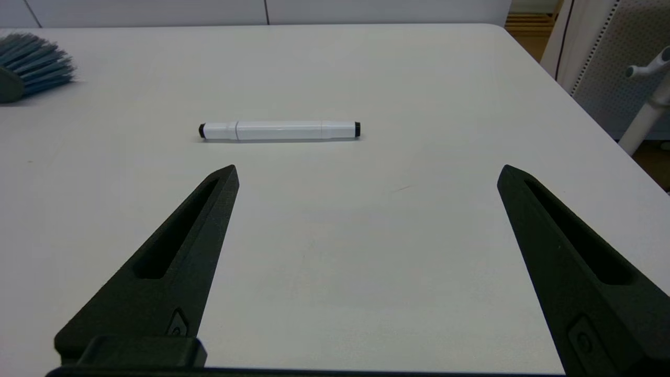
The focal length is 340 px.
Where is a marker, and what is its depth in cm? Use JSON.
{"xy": [317, 130], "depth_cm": 33.5}
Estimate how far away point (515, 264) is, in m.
0.233
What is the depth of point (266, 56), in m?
0.515
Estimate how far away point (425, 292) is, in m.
0.219
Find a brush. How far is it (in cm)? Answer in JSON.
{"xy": [35, 64], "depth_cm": 41.3}
